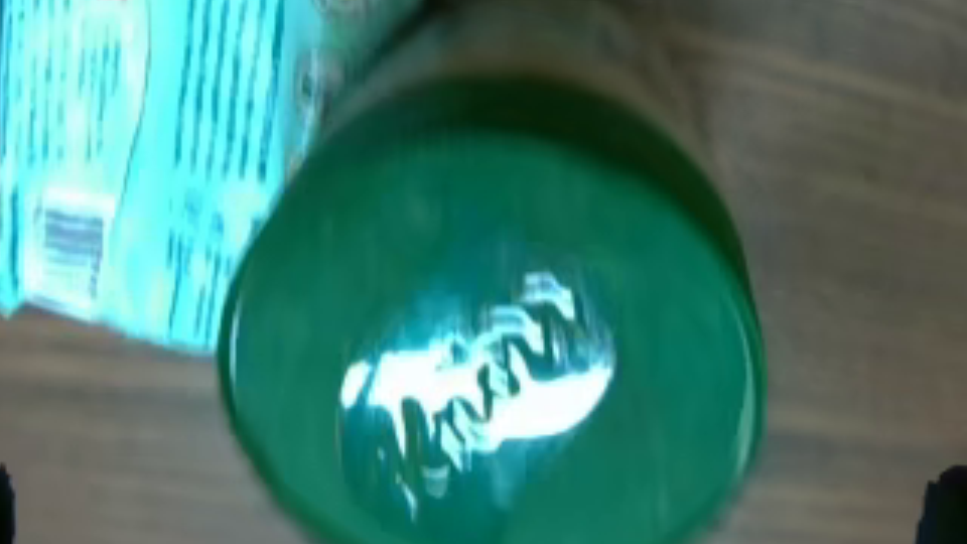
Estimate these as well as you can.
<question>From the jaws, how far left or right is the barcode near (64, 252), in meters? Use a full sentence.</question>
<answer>The off-center distance of the barcode near (64, 252) from the gripper centerline is 0.080m left.</answer>
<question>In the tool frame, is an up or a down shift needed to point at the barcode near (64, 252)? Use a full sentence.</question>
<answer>In the gripper's frame, pointing straight at the barcode near (64, 252) requires the gripper to move down.</answer>
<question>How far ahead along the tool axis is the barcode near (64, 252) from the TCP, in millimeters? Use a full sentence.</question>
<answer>Counting only the direction the gripper points, the barcode near (64, 252) is ahead of the jaw tips by 96mm.</answer>
